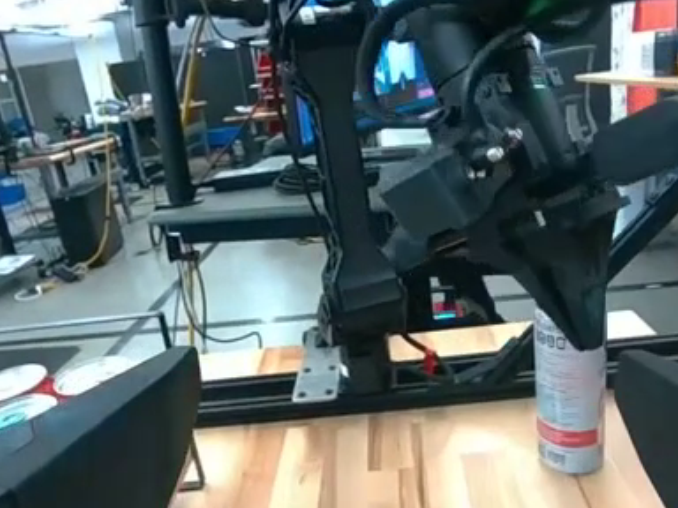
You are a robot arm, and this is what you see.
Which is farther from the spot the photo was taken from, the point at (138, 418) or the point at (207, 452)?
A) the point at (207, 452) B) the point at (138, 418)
A)
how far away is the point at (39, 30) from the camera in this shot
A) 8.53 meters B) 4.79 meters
B)
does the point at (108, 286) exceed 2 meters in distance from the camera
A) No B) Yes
B)
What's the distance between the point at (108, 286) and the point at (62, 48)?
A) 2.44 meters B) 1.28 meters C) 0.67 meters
A)
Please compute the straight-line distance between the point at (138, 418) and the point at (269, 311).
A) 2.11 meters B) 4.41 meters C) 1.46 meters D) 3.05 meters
D)
